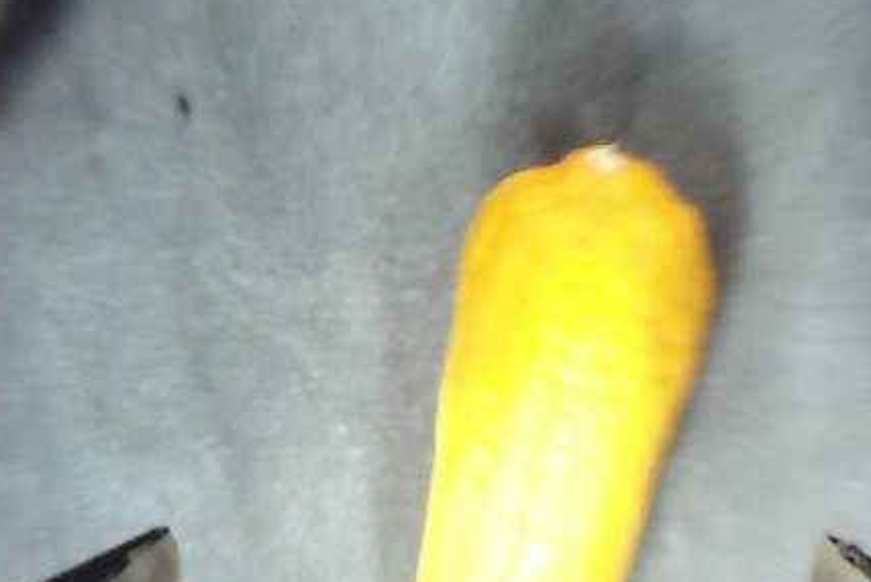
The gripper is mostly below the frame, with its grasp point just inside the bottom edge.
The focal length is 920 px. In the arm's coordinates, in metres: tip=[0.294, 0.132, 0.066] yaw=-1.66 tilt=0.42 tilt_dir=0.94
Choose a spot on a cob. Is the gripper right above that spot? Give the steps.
Cob: at (549, 480)
Spot straight below the gripper: (569, 503)
Gap right in the picture: about -0.003 m
Gap up in the picture: about 0.004 m
Picture right, in the arm's axes = (cos(yaw), sin(yaw)) = (cos(-1.66), sin(-1.66)) = (-0.089, -0.996)
Picture up, in the arm's axes = (-sin(yaw), cos(yaw)) = (0.996, -0.089)
Move = gap right * picture right + gap up * picture up = -0.003 * (-0.089, -0.996) + 0.004 * (0.996, -0.089) = (0.004, 0.003) m
New position = tip + move = (0.294, 0.132) + (0.004, 0.003) = (0.298, 0.135) m
Distance to move = sqrt(0.004^2 + 0.003^2) = 0.005 m
Lined up (within 0.02 m)? 0.005 < 0.02, so yes
